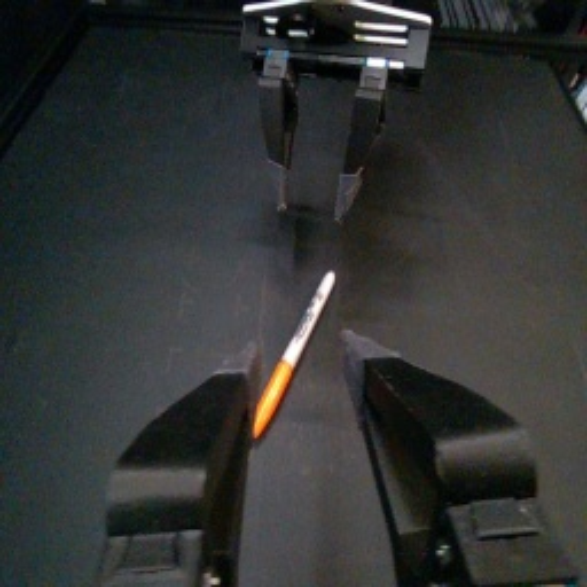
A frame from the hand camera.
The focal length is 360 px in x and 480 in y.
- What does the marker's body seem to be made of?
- Probably plastic
- Is point (505, 53) farther from the camera than the mid-frame pen at (294, 358), or is it the other way around?
- point (505, 53)
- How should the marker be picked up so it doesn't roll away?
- Grip it gently across its middle
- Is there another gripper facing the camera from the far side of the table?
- Yes, a second two-fingered gripper is visible at the top of the view.
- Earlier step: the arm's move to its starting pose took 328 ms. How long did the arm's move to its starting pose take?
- 328 ms
